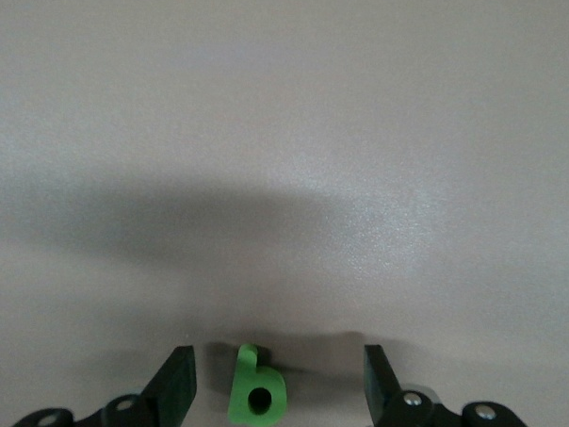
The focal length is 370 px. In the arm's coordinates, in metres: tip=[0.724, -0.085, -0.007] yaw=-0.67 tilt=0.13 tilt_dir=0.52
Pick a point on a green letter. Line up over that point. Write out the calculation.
Green letter: at (256, 398)
Spot straight below the gripper: (279, 357)
Offset right in the picture ≈ -0.010 m
Offset up in the picture ≈ -0.016 m
Picture right, in the arm's axes = (cos(yaw), sin(yaw)) = (cos(-0.67), sin(-0.67)) = (0.784, -0.621)
Picture up, in the arm's axes = (-sin(yaw), cos(yaw)) = (0.621, 0.784)
Move = offset right × picture right + offset up × picture up = -0.010 × (0.784, -0.621) + (-0.016) × (0.621, 0.784) = (-0.018, -0.006) m
Goal = tip + move = (0.724, -0.085) + (-0.018, -0.006) = (0.706, -0.091) m
Length of the move = √((-0.018)² + (-0.006)²) = 0.019 m
Already lined up (within 0.02 m)? 0.019 < 0.02, so yes
